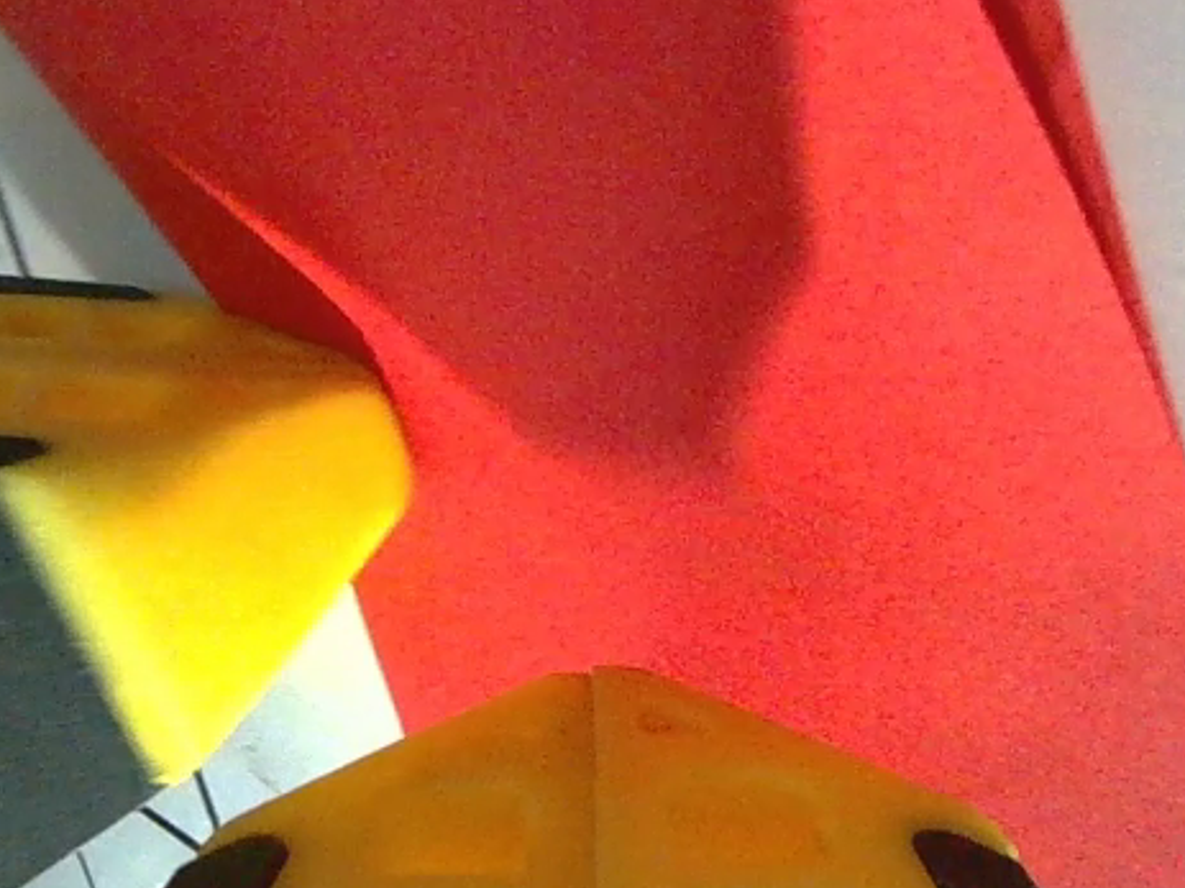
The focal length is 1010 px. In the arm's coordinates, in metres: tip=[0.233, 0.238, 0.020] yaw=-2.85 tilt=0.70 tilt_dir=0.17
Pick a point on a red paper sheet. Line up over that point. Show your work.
Red paper sheet: pixel (577, 49)
Spot straight below the gripper: (654, 669)
Error right in the image ≈ -0.007 m
Error up in the image ≈ 0.058 m
Image right, in the arm's axes = (cos(yaw), sin(yaw)) = (cos(-2.85), sin(-2.85)) = (-0.958, -0.287)
Image up, in the arm's axes = (-sin(yaw), cos(yaw)) = (0.287, -0.958)
Move = error right * image right + error up * image up = -0.007 * (-0.958, -0.287) + 0.058 * (0.287, -0.958) = (0.023, -0.054) m
Target = tip + move = (0.233, 0.238) + (0.023, -0.054) = (0.256, 0.184) m
Length of the move = sqrt(0.023^2 + (-0.054)^2) = 0.059 m
Lined up before the move (within 0.02 m)? 0.059 >= 0.02, so no
